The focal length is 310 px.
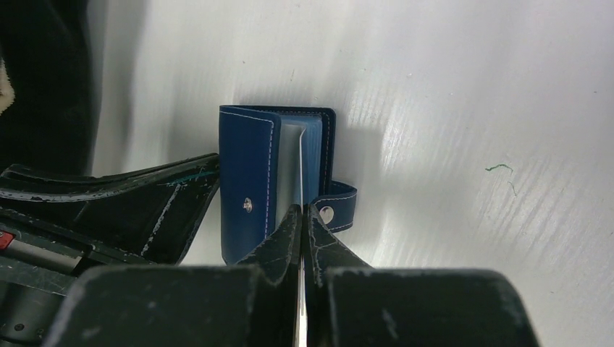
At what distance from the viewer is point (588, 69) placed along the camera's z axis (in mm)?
126

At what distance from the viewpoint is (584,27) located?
125mm

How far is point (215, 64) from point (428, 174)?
0.16 meters

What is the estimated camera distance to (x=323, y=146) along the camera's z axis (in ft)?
0.58

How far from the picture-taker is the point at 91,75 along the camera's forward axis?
28.5 centimetres

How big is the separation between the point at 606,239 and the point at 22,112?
14.16 inches

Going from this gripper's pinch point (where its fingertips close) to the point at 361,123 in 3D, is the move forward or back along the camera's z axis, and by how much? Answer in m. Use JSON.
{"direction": "forward", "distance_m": 0.025}

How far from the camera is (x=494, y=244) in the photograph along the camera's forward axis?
152 mm

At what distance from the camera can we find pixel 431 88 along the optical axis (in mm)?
155

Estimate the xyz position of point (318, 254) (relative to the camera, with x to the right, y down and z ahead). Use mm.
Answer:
(4, 22, 86)

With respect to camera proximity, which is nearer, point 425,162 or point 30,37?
point 425,162

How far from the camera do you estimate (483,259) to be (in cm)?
15.6

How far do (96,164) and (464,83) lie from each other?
32.4cm

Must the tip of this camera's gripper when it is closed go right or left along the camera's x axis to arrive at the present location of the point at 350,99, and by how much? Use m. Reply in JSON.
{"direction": "right", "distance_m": 0.027}

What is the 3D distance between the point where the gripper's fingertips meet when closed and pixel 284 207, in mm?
13

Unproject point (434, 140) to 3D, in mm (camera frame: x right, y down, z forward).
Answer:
(65, -17, 158)

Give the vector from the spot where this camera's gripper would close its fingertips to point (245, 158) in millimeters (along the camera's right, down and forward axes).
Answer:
(-31, -25, 20)

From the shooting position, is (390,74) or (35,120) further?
(35,120)

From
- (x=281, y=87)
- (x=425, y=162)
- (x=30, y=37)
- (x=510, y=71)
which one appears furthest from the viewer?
(x=30, y=37)

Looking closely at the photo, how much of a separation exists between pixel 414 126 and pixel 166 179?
14.8 centimetres

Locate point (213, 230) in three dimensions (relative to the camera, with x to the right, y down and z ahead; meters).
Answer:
(-0.072, 0.044, 0.244)

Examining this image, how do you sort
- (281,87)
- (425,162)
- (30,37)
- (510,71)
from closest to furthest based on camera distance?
1. (510,71)
2. (425,162)
3. (281,87)
4. (30,37)

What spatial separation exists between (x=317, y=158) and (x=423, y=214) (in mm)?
64

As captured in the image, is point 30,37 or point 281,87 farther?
point 30,37

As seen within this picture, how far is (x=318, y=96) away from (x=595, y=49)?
0.406 ft

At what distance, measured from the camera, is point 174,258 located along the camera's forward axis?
0.19 m

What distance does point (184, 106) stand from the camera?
0.778 ft
